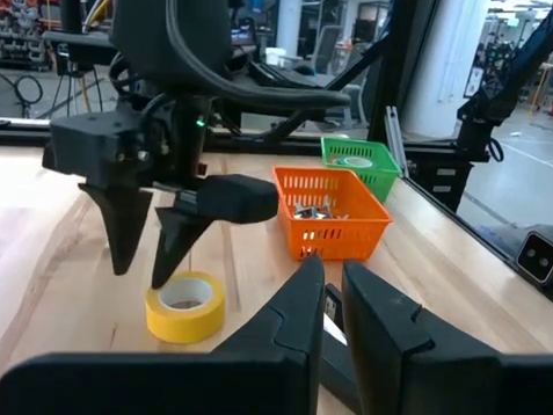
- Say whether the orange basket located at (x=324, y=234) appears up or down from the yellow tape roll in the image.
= up
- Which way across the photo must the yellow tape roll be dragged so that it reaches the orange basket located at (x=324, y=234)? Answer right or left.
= right
